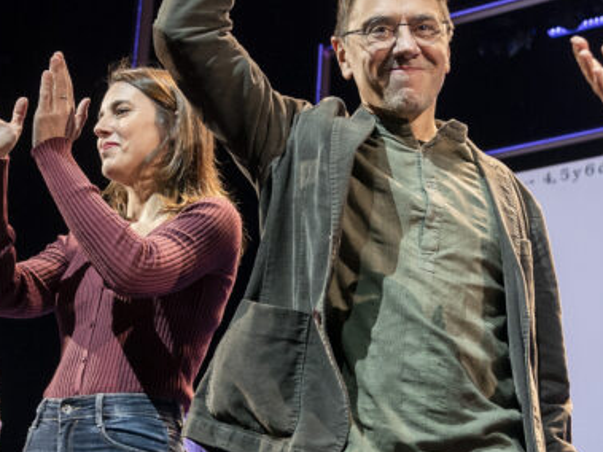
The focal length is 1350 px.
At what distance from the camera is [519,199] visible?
2.23m

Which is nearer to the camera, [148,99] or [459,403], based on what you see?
[459,403]

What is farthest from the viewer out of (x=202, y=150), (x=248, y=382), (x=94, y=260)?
(x=202, y=150)

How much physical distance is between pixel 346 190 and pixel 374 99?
10.7 inches

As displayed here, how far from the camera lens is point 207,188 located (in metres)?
2.86

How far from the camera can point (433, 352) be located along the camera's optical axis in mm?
1950

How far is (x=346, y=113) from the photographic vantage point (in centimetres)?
218

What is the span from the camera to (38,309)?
2.85 meters

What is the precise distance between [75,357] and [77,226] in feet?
1.03

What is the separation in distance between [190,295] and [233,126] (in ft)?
2.25

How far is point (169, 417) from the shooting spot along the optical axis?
2.54 metres

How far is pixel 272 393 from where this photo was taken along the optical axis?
1.88 m

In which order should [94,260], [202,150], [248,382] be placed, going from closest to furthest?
[248,382] < [94,260] < [202,150]

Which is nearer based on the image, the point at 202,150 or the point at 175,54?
the point at 175,54

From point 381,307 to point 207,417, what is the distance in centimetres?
30

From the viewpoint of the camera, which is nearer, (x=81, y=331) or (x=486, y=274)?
(x=486, y=274)

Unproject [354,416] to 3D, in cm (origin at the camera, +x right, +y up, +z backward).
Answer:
(7, -27, -192)

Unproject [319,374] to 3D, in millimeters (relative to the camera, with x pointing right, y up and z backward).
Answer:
(24, -209, -1881)

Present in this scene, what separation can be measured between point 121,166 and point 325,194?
3.03ft

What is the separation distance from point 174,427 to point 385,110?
76 centimetres

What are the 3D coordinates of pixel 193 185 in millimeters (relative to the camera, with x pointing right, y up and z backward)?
(-229, 85, -2842)

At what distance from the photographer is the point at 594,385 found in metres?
6.71

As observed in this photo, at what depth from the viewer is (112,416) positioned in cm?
247
